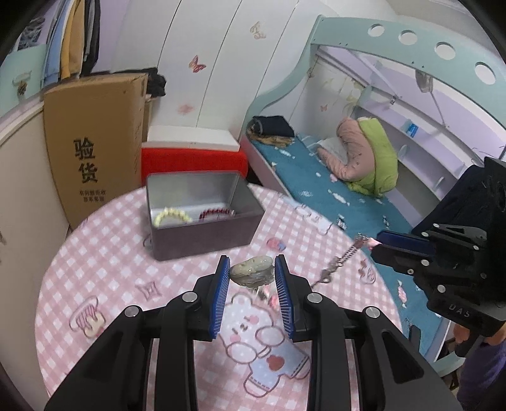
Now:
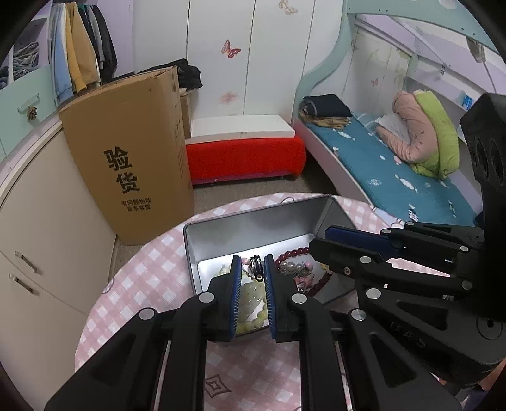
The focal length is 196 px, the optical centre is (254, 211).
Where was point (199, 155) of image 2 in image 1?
[151, 159]
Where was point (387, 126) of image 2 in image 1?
[328, 148]
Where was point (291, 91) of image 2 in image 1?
[243, 110]
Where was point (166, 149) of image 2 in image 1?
[126, 146]
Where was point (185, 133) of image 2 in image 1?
[143, 137]
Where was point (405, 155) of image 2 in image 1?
[341, 174]
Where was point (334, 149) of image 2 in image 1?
[273, 164]
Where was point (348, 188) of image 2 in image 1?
hidden
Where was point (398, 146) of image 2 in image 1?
[336, 165]
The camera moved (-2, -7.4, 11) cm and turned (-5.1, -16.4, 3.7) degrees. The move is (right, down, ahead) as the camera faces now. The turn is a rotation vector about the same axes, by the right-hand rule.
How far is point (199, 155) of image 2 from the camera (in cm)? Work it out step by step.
Match in image 1: (151, 159)
Lens distortion: too large to triangulate
Estimated depth ≈ 108.5 cm
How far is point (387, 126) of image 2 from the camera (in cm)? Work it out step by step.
Match in image 1: (328, 148)
Lens distortion: too large to triangulate
Estimated depth ≈ 111.0 cm
